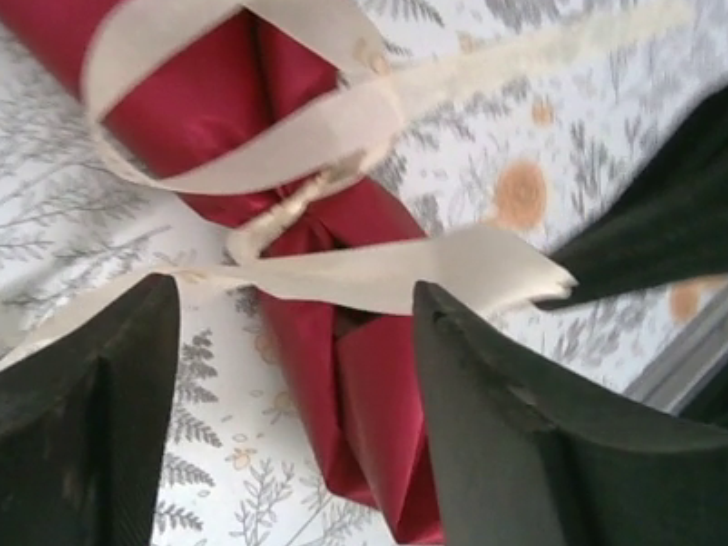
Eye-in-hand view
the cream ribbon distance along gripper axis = 0.113 metres
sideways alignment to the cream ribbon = right by 0.018 metres
